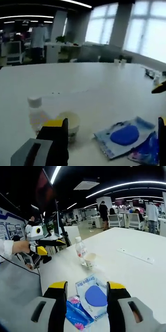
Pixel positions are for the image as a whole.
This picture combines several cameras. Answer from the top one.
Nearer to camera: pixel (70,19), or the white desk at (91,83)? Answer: white desk at (91,83)
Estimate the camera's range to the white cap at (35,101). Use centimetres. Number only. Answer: 18
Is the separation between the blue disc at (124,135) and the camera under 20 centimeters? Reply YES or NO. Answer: NO.
